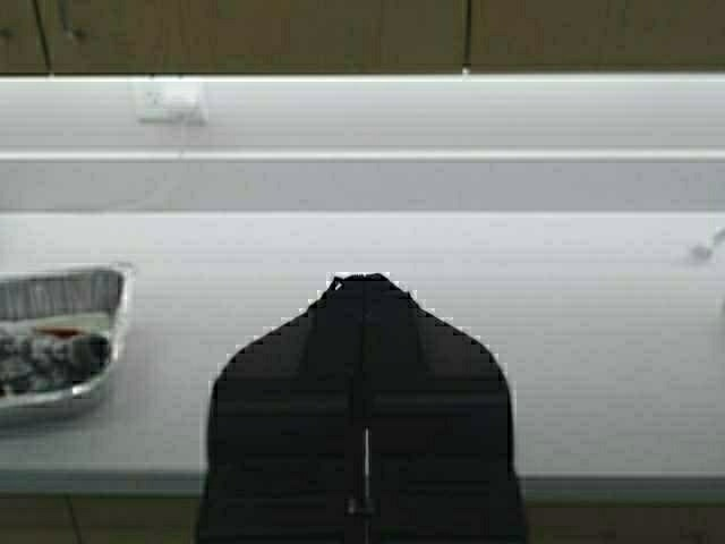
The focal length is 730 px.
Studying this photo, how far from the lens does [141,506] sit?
64.9 centimetres

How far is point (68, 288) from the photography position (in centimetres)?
83.6

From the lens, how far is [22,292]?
832 mm
